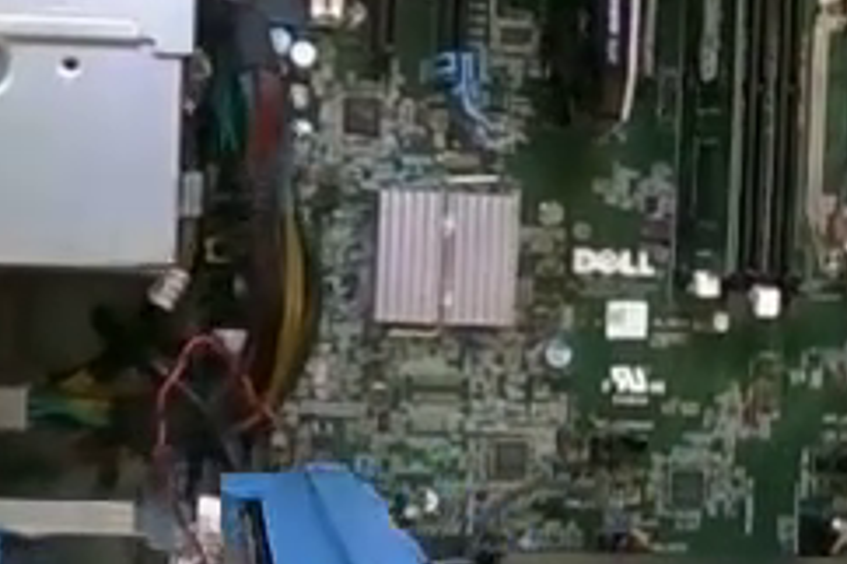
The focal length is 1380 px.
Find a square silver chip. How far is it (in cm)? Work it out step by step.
Pixel: (442, 236)
Edges: (380, 254), (516, 261)
Size in the image = √((516 − 380)² + (261 − 254)²) = 136 px
True size ≈ 4.3 cm
Depth = focal length × true size / size in the image = 1380 × 4.3 / 136 = 43.6 cm
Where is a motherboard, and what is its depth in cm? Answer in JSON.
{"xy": [729, 19], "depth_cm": 43.4}
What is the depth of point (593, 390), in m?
0.44
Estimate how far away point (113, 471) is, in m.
0.35
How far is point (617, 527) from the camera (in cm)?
44.2
